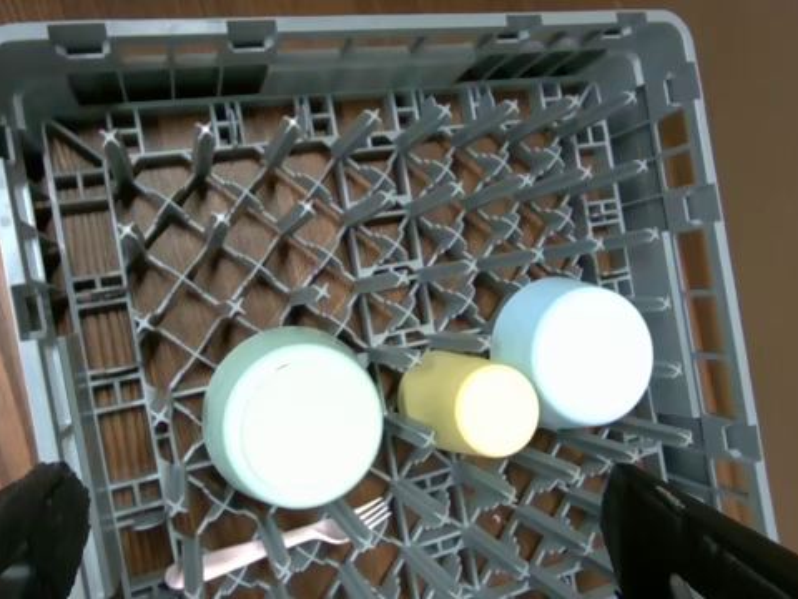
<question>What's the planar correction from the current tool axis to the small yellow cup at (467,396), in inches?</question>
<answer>It's 3.0 in right and 5.0 in down in the gripper's frame.</answer>
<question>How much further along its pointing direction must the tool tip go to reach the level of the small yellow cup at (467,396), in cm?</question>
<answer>It's 20.3 cm.</answer>
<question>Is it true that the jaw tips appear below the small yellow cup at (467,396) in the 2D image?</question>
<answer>Yes.</answer>
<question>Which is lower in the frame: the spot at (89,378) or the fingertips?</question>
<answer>In the frame, the fingertips appear lower than the spot at (89,378).</answer>
